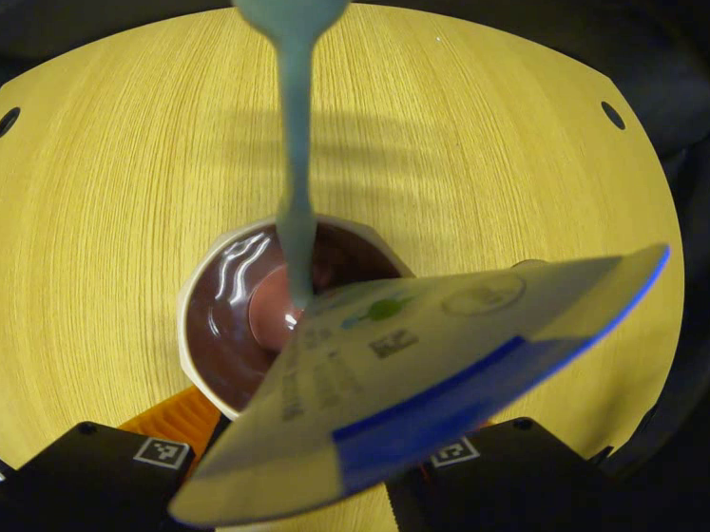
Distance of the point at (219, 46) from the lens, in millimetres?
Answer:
242 millimetres.
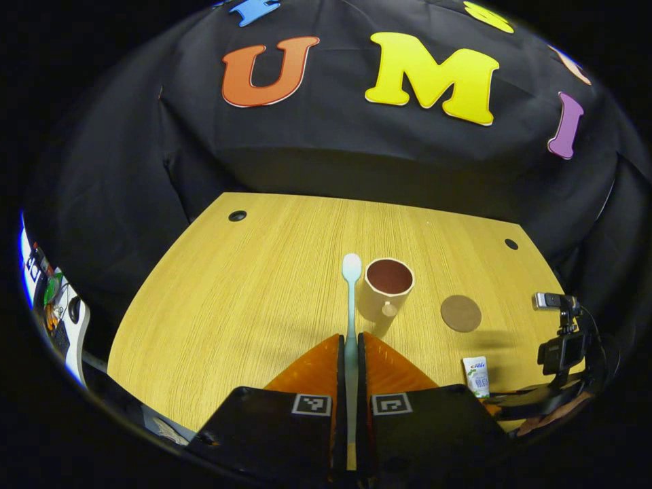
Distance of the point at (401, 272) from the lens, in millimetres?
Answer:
318 millimetres.
